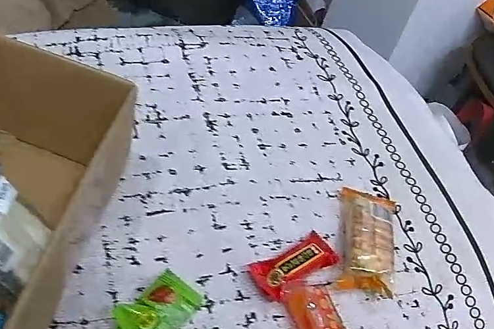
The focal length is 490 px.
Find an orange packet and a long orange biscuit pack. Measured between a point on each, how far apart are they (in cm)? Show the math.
Orange packet: pixel (315, 318), depth ≈ 30.9 cm
Long orange biscuit pack: pixel (369, 240), depth ≈ 34.8 cm
Difference in the image plane ≈ 7.2 cm
Depth difference = 34.8 − 30.9 = 3.9 cm
Distance = √(difference in the image plane² + depth difference²) = √(7.2² + 3.9²) = 8.2 cm
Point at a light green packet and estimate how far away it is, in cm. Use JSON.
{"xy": [157, 315], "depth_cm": 29.4}
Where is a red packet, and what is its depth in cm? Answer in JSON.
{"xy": [294, 265], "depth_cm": 33.8}
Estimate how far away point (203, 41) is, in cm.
49.2
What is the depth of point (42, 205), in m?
0.346
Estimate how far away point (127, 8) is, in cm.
126.5
